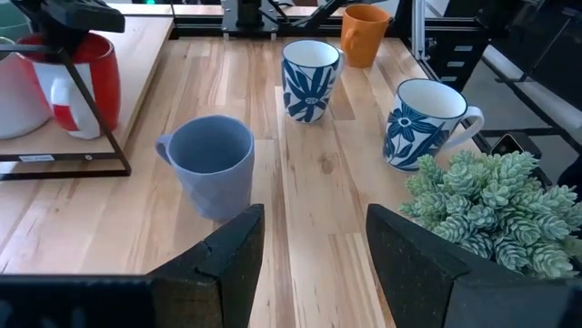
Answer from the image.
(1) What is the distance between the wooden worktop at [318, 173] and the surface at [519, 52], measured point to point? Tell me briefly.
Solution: 275.0cm
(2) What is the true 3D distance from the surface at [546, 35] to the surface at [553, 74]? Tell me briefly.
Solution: Roughly 28.4cm in a straight line.
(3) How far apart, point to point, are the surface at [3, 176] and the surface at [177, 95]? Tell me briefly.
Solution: Somewhere around 26.3cm.
